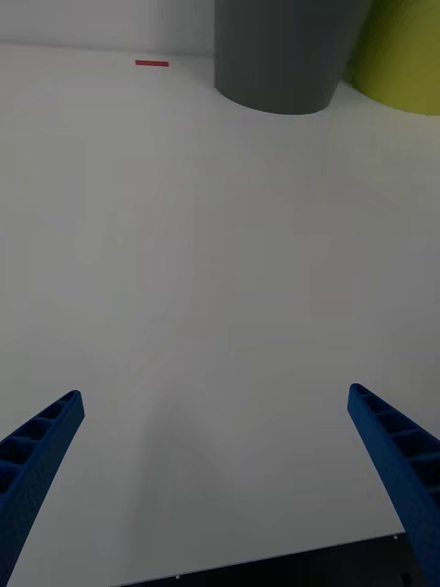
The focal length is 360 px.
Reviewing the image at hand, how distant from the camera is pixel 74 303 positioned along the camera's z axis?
250 mm

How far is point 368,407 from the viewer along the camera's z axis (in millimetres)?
134

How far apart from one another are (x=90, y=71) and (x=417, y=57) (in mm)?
412

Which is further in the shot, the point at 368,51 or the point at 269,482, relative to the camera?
the point at 368,51

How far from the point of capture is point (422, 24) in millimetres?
412

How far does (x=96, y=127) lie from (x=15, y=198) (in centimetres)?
13.1

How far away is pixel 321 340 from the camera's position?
0.855 ft

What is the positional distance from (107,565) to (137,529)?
0.063 feet

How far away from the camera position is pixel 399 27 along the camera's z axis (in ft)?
1.420

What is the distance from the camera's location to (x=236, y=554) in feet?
0.608

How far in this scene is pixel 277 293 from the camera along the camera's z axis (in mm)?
278

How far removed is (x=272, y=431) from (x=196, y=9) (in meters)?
0.547

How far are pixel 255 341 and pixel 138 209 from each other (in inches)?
6.04

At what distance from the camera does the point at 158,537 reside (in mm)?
185

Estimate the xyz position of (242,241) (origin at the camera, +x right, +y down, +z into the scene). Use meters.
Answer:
(0.020, -0.045, 0.304)

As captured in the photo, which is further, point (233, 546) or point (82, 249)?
point (82, 249)

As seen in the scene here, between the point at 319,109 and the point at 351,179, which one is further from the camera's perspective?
the point at 319,109

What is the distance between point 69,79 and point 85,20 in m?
0.106

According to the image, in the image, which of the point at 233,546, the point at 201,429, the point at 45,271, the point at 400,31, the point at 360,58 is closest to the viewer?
the point at 233,546

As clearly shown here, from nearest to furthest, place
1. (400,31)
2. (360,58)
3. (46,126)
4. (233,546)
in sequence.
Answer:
(233,546)
(46,126)
(400,31)
(360,58)

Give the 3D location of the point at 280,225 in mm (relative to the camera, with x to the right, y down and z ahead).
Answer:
(56, -63, 322)

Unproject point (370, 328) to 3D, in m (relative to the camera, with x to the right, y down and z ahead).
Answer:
(0.115, 0.025, 0.272)

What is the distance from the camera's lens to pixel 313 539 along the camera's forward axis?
0.637ft
